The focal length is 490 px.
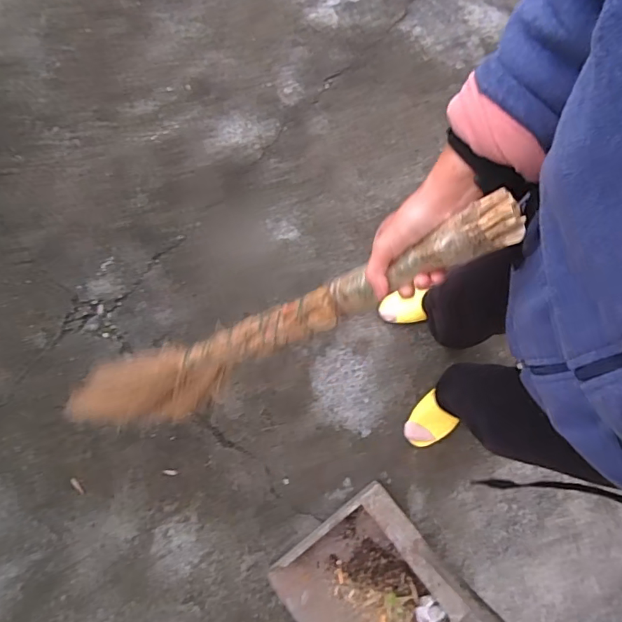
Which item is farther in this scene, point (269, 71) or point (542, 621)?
point (269, 71)

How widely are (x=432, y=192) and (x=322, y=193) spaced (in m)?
0.918

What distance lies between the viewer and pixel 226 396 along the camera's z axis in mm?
1200

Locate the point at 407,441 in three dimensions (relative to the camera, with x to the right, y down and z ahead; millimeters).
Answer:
(230, 308, 1160)

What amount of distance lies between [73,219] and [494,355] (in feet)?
3.738

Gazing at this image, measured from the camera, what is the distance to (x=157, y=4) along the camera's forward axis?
4.768ft

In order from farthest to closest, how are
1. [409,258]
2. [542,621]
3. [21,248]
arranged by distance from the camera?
[21,248], [542,621], [409,258]

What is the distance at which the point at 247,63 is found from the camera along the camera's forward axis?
140.0 centimetres

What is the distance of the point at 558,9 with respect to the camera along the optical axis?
32.7cm

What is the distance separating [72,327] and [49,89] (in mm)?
710

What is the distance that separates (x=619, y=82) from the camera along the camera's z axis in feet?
0.605

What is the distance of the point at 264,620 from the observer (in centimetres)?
109.1

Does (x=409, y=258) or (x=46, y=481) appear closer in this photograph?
(x=409, y=258)

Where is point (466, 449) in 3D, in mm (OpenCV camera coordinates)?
(368, 329, 1159)

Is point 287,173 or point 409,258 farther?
point 287,173

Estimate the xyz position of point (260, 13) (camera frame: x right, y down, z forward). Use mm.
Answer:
(-148, -868, 1431)

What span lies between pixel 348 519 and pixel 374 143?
3.191ft

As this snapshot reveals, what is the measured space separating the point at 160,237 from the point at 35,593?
885 millimetres

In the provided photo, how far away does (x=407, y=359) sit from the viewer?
1.212 metres

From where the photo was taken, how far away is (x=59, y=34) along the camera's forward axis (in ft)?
4.720

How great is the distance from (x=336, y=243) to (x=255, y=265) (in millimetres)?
219

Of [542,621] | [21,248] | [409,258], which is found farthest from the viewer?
[21,248]

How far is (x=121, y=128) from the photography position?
136.5cm
